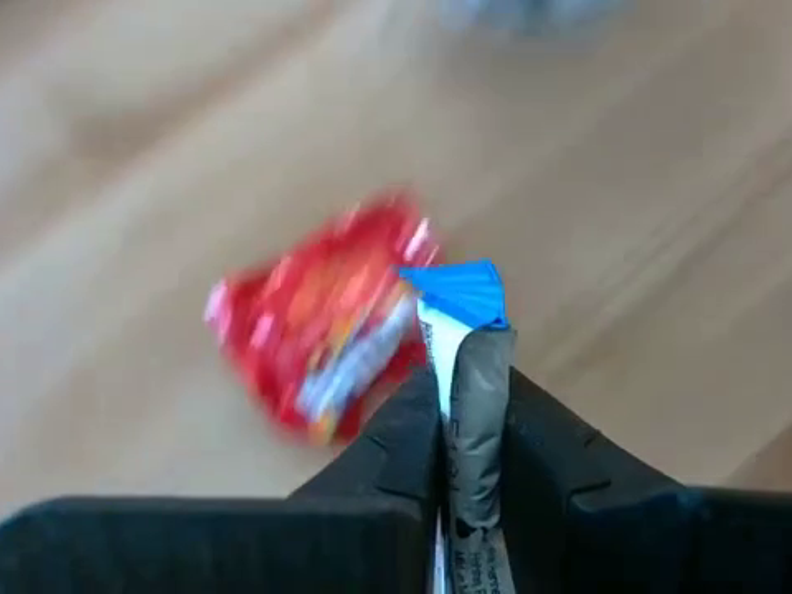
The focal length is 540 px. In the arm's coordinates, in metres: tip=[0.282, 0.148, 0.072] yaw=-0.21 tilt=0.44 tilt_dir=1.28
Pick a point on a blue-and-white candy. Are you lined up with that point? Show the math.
Blue-and-white candy: pixel (462, 339)
Where the gripper would land: (436, 375)
Error right in the picture ≈ -0.004 m
Error up in the picture ≈ 0.010 m
Picture right, in the arm's axes = (cos(yaw), sin(yaw)) = (cos(-0.21), sin(-0.21)) = (0.978, -0.208)
Picture up, in the arm's axes = (-sin(yaw), cos(yaw)) = (0.208, 0.978)
Move = error right × picture right + error up × picture up = -0.004 × (0.978, -0.208) + 0.010 × (0.208, 0.978) = (-0.002, 0.011) m
New position = tip + move = (0.282, 0.148) + (-0.002, 0.011) = (0.280, 0.159) m
Distance to move = √((-0.002)² + 0.011²) = 0.011 m
Lined up (within 0.02 m)? 0.011 < 0.02, so yes
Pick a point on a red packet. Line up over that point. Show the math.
Red packet: pixel (317, 322)
Where the gripper would land: (436, 375)
Error right in the picture ≈ -0.041 m
Error up in the picture ≈ 0.019 m
Picture right, in the arm's axes = (cos(yaw), sin(yaw)) = (cos(-0.21), sin(-0.21)) = (0.978, -0.208)
Picture up, in the arm's axes = (-sin(yaw), cos(yaw)) = (0.208, 0.978)
Move = error right × picture right + error up × picture up = -0.041 × (0.978, -0.208) + 0.019 × (0.208, 0.978) = (-0.036, 0.027) m
New position = tip + move = (0.282, 0.148) + (-0.036, 0.027) = (0.246, 0.175) m
Distance to move = √((-0.036)² + 0.027²) = 0.045 m
Lined up before the move (within 0.02 m)? 0.045 ≥ 0.02, so no
